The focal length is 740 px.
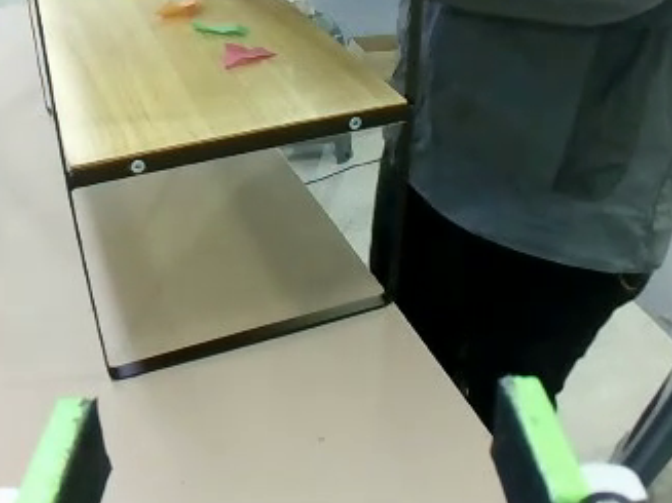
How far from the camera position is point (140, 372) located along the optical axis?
0.470 meters

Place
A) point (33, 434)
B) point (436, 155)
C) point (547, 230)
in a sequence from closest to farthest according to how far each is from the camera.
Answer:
point (33, 434) → point (547, 230) → point (436, 155)

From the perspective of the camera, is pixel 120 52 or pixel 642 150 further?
pixel 642 150

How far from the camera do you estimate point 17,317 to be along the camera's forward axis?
0.504 m

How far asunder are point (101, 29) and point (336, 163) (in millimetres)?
1868

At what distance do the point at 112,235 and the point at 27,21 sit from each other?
0.553 metres

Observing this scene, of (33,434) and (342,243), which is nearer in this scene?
(33,434)

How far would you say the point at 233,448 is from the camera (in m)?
0.428

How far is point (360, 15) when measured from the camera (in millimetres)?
3275

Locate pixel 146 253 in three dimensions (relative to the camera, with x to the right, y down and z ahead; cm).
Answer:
(-14.9, 0.3, 57.2)

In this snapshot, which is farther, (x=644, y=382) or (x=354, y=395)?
(x=644, y=382)

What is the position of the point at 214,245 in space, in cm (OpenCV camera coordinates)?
(-9.6, -0.4, 58.3)

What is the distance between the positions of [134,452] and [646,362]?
1585 millimetres

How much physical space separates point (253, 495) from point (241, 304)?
0.163 m

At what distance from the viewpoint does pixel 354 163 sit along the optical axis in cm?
235.4

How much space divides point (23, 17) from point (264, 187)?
22.91 inches

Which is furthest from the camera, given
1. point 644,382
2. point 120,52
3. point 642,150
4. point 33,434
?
point 644,382

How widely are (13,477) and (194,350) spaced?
0.146 m

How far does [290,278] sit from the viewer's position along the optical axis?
55.7cm

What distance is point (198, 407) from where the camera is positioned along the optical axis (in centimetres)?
45.3

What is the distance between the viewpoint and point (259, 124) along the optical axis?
407 mm

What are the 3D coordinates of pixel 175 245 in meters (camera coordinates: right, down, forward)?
(-0.127, -0.004, 0.580)

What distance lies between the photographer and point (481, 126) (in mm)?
628
